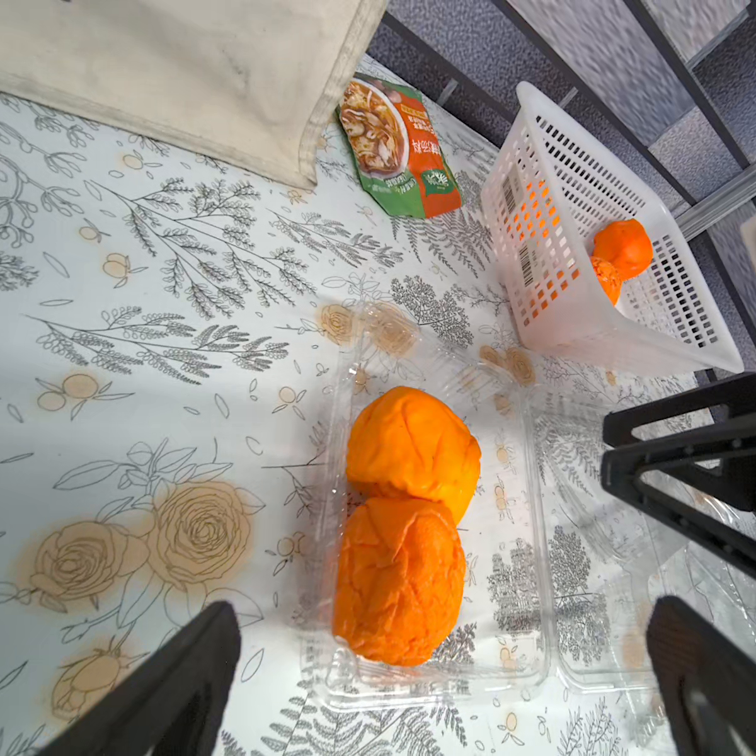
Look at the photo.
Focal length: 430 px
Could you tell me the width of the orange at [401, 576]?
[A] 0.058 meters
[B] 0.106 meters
[A]
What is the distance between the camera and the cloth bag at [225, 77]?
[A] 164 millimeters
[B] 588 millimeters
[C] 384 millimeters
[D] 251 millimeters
[D]
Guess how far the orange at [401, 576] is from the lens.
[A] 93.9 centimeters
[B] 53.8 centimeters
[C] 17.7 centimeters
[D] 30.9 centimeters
[C]
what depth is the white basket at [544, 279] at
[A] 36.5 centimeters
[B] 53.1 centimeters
[A]
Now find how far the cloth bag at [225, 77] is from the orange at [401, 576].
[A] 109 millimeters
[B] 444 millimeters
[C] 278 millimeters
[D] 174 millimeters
[C]
